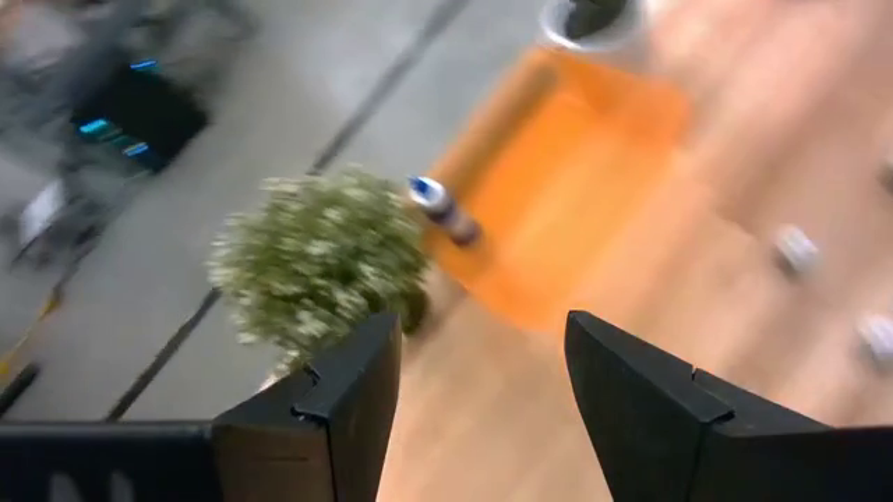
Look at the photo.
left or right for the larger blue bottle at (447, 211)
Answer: The lateral correction needed for the larger blue bottle at (447, 211) is to the left.
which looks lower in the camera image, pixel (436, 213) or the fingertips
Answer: The fingertips are lower in the camera image.
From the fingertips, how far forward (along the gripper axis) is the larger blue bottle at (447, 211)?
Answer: The fingertips would draw level with the larger blue bottle at (447, 211) after a forward move of 0.342 m.
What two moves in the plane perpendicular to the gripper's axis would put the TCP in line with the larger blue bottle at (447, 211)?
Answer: The sideways and vertical offset from the gripper's axis to the larger blue bottle at (447, 211) is 0.014 m to the left and 0.058 m down.
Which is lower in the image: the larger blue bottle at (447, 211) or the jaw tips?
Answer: In the image, the jaw tips appear lower than the larger blue bottle at (447, 211).
